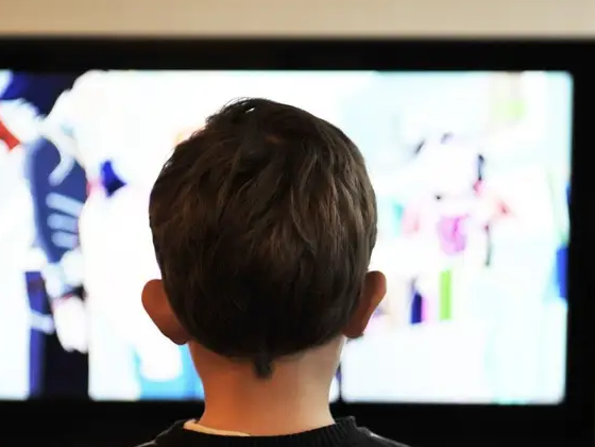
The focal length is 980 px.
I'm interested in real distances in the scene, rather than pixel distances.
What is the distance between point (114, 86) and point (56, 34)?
0.13 meters

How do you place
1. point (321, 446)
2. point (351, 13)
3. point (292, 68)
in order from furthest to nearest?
point (351, 13) > point (292, 68) > point (321, 446)

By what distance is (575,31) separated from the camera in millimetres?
1675

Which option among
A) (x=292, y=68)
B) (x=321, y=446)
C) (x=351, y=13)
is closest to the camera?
(x=321, y=446)

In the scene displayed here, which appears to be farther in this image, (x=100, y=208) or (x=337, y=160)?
(x=100, y=208)

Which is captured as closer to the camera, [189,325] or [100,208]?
[189,325]

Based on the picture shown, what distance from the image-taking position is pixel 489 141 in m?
1.41

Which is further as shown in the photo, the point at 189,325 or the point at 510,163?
the point at 510,163

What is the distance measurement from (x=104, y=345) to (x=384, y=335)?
412mm

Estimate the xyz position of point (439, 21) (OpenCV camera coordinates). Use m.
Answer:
(0.24, -0.34, 1.66)

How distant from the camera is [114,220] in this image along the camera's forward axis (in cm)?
141

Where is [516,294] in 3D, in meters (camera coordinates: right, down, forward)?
(0.32, 0.10, 1.44)

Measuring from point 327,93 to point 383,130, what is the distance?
95 millimetres

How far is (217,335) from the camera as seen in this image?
0.80m

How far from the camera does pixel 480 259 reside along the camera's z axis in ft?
4.68

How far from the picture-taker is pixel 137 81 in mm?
1398

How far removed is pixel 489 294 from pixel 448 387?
0.15 m

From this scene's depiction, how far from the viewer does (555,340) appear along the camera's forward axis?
1.45 m

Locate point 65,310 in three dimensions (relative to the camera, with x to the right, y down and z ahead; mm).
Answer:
(-340, 127, 1430)

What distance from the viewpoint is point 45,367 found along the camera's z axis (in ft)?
4.75

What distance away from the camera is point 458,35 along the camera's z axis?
1609 mm

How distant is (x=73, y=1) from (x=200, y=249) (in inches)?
39.2

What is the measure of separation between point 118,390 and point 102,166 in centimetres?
33
